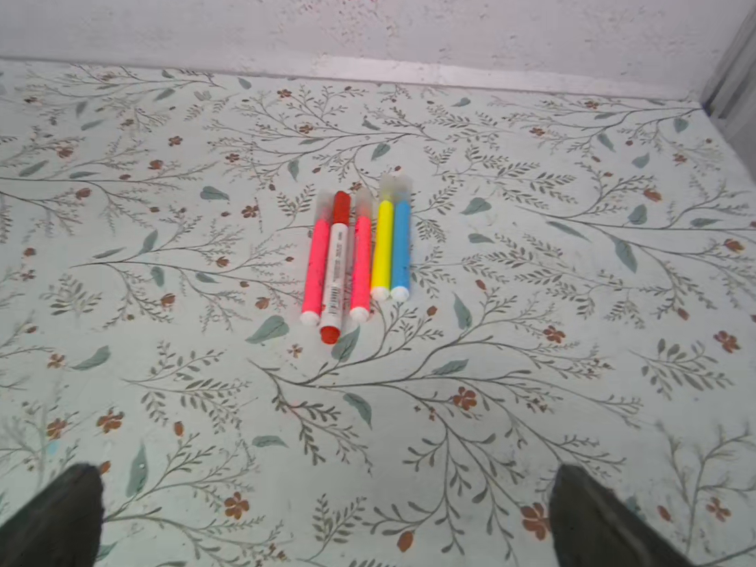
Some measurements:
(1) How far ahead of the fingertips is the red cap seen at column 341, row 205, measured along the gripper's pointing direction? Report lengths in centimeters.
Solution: approx. 32.7 centimeters
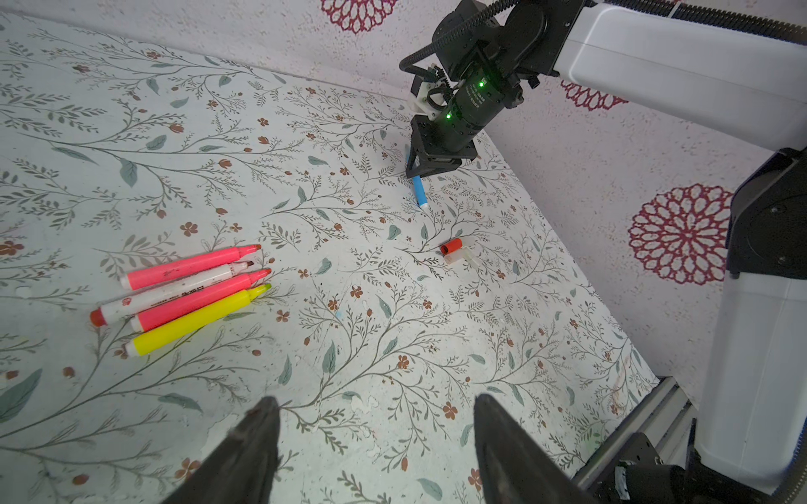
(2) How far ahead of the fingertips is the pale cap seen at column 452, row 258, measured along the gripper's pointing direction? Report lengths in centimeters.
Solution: approx. 33.3 centimeters
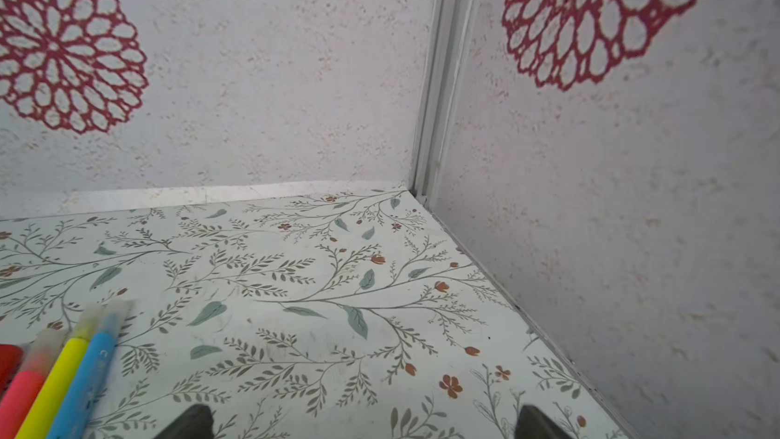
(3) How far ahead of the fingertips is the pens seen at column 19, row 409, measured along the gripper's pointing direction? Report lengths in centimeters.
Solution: approx. 6.8 centimeters
